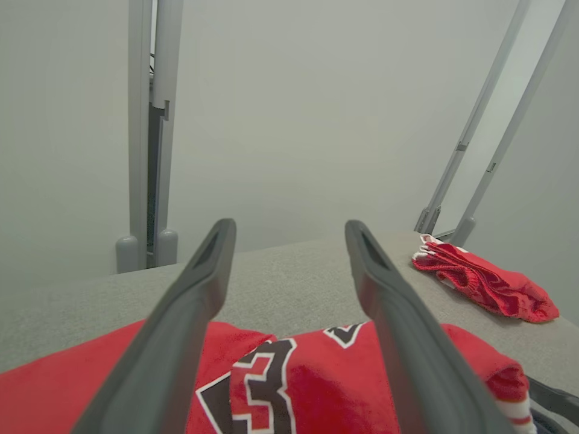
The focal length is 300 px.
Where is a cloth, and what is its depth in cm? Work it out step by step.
Pixel: (488, 283)
Edge pixels: (415, 253), (559, 315)
Apparent size = √((559 - 415)² + (315 - 253)²) = 157 px
Physical size ≈ 22.0 cm
Depth = focal length × physical size / apparent size = 300 × 22.0 / 157 = 42.0 cm
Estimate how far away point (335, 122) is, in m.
0.732
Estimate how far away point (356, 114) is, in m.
0.754
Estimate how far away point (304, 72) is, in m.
0.626
